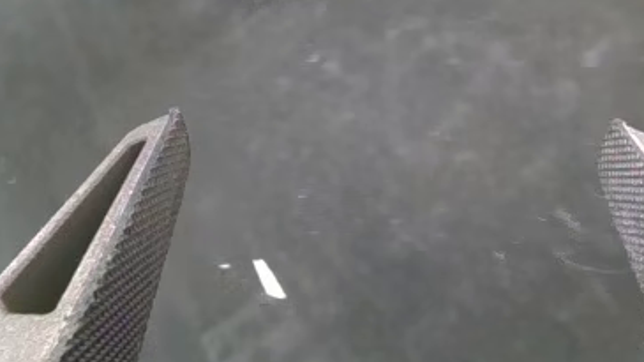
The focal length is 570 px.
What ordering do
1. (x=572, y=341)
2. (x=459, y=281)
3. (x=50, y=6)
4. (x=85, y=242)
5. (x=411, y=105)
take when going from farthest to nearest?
1. (x=50, y=6)
2. (x=411, y=105)
3. (x=459, y=281)
4. (x=572, y=341)
5. (x=85, y=242)

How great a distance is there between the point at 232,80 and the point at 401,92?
9.5 cm

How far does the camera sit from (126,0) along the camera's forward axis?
0.357 meters

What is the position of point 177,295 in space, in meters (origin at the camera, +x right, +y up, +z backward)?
(-0.071, -0.056, -0.287)

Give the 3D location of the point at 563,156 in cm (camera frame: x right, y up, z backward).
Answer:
(10.5, 1.1, -24.4)

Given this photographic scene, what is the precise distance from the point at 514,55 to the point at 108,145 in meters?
0.223

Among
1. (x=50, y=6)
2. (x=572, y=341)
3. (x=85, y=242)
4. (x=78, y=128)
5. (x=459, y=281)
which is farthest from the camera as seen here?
(x=50, y=6)

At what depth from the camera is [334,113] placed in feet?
0.942

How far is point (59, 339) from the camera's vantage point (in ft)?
0.253

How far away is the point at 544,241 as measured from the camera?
237 mm

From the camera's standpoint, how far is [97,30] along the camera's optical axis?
358 mm

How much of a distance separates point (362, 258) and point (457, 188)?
54 mm

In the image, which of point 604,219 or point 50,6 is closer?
point 604,219

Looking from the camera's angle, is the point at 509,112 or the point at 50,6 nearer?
the point at 509,112

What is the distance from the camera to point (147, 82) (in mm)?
333

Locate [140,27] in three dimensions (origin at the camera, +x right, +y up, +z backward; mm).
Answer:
(-109, 92, -347)

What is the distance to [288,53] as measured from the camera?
30.6cm

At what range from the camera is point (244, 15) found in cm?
32.4

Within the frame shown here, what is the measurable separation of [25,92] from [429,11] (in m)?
0.252

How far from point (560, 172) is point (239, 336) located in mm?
163

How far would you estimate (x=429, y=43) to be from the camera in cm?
28.0

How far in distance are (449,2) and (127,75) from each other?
0.616 feet

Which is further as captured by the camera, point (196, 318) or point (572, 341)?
point (196, 318)
